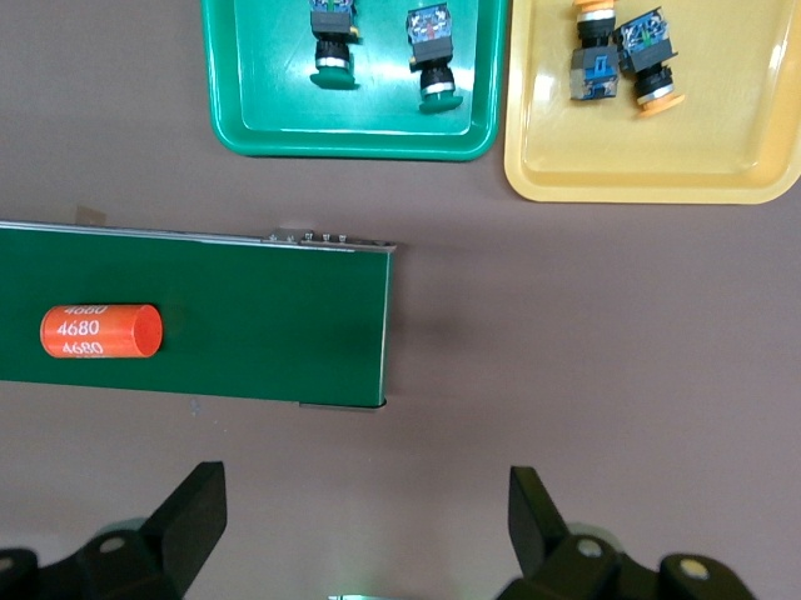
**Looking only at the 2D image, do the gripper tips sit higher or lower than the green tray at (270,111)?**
Lower.

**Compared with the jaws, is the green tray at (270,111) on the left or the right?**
Left.

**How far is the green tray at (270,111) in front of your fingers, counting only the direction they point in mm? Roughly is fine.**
305 millimetres.

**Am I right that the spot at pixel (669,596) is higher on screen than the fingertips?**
No.

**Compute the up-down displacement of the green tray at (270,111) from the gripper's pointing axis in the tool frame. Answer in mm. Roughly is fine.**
Up 201 millimetres.

